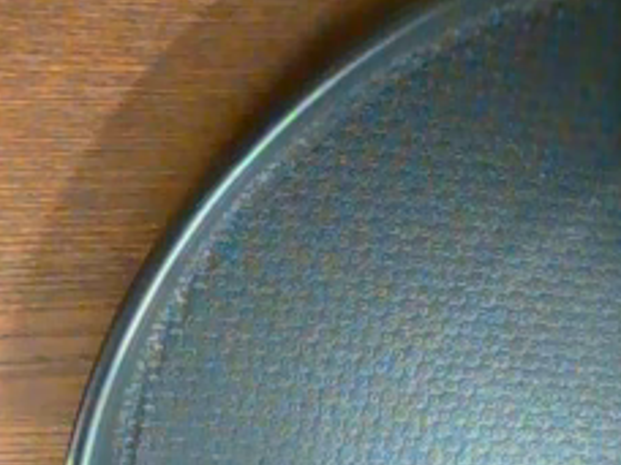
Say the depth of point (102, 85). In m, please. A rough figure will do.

Depth: 0.23 metres.

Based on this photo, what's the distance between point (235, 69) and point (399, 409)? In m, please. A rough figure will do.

Estimated: 0.11 metres.

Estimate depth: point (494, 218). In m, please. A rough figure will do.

That's 0.26 metres.

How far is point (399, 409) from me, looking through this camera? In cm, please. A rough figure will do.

Somewhere near 28 centimetres.

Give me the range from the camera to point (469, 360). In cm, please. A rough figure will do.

I'd estimate 28 centimetres.

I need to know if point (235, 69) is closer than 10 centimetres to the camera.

No

